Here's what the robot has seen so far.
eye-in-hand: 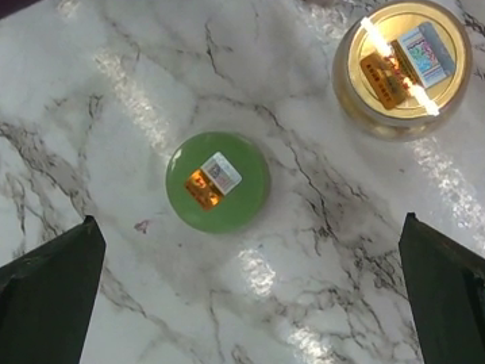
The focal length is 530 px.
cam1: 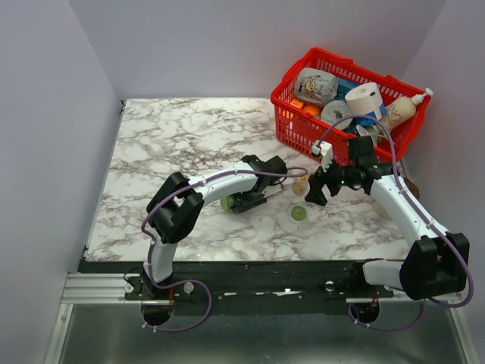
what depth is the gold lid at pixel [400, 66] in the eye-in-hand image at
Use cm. 16.1 cm
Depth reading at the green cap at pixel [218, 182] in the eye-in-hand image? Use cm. 25.7 cm
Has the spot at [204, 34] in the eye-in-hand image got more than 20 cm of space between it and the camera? yes
